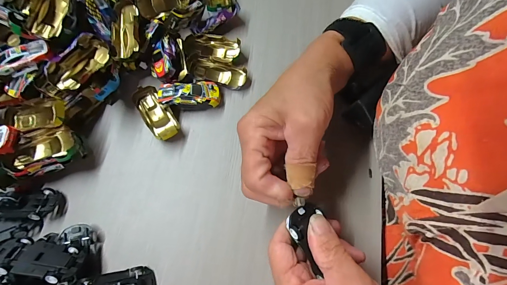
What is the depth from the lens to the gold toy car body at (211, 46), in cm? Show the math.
Opposite edges: (183, 43), (240, 51)
Physical size parallel to the image plane ≈ 6.6 cm
Apparent size = √((240 - 183)² + (51 - 43)²) = 58 px
Focal length ≈ 280 px
Depth = focal length × physical size / apparent size = 280 × 6.6 / 58 = 31.9 cm
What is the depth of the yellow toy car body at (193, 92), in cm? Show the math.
Opposite edges: (157, 94), (220, 94)
Physical size parallel to the image plane ≈ 6.7 cm
Apparent size = 220 - 157 = 63 px
Depth = focal length × physical size / apparent size = 280 × 6.7 / 63 = 29.8 cm
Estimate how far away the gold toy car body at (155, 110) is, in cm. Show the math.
Opposite edges: (139, 86), (170, 138)
Physical size parallel to the image plane ≈ 6.4 cm
Apparent size = √((170 - 139)² + (138 - 86)²) = 61 px
Depth = focal length × physical size / apparent size = 280 × 6.4 / 61 = 29.4 cm
